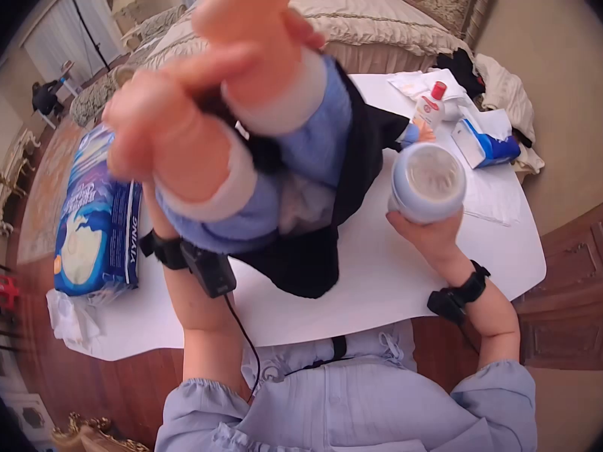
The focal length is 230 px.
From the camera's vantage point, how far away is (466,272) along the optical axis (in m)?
0.246

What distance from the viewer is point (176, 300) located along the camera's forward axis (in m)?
0.222

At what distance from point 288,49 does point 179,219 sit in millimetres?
99

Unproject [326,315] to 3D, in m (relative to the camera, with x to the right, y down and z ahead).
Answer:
(0.033, 0.124, 0.299)

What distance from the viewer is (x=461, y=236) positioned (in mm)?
349

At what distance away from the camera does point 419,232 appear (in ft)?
0.759

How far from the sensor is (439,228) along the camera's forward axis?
227 mm

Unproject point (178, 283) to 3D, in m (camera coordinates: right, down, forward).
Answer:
(-0.124, 0.057, 0.203)

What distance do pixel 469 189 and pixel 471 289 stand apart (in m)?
0.218

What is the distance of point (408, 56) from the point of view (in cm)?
92.5

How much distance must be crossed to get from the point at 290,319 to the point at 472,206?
1.257 feet

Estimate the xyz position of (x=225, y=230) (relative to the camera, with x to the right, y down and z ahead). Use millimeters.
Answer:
(-43, 3, 126)

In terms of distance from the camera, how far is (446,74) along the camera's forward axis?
0.377m

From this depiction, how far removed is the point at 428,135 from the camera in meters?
0.321

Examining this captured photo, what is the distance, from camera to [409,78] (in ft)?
1.435
